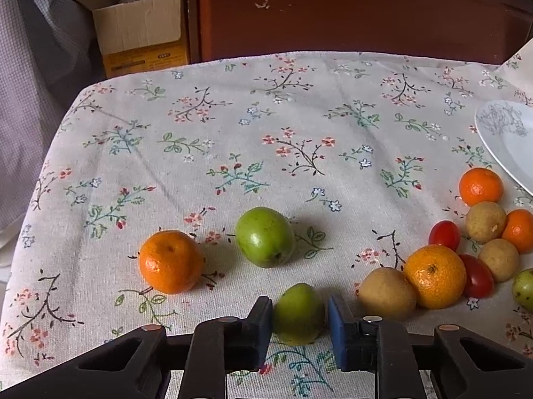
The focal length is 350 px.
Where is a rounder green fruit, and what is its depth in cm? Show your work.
Position in the image: (264, 236)
Endpoints: (252, 208), (276, 265)
Size in the image = √((276 − 252)² + (265 − 208)²) = 62 px
True size ≈ 3.3 cm
Depth = focal length × true size / size in the image = 350 × 3.3 / 62 = 18.6 cm
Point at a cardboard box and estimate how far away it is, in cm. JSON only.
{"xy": [138, 23], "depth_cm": 38.3}
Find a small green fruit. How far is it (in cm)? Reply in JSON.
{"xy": [298, 321], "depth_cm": 13.8}
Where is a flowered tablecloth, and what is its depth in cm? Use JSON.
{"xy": [303, 131], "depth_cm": 27.8}
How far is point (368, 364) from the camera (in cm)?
10.3
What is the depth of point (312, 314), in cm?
14.1
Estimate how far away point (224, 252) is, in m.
0.195
